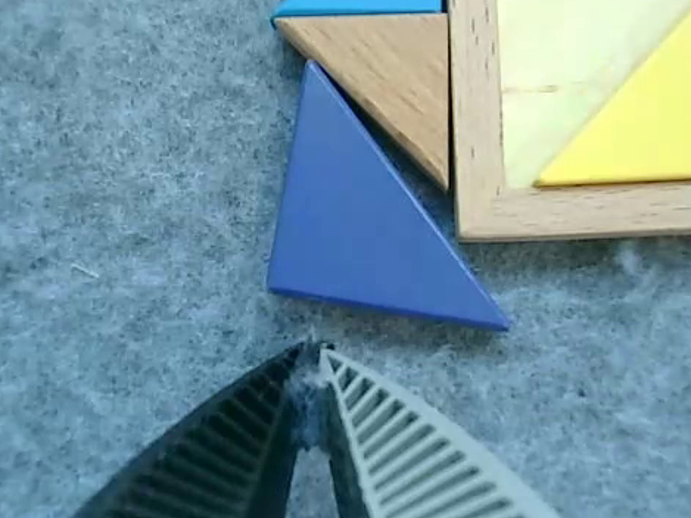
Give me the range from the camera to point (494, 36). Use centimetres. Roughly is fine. About 13 cm.
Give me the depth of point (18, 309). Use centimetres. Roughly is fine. That's 14 cm.
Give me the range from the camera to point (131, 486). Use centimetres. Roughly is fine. I'd estimate 9 cm.
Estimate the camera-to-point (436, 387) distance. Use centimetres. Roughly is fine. Estimated at 13 cm.
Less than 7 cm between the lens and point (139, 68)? No
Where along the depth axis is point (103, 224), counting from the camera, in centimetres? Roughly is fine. Looks like 14 cm.
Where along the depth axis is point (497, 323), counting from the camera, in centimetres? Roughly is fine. Its depth is about 12 cm.
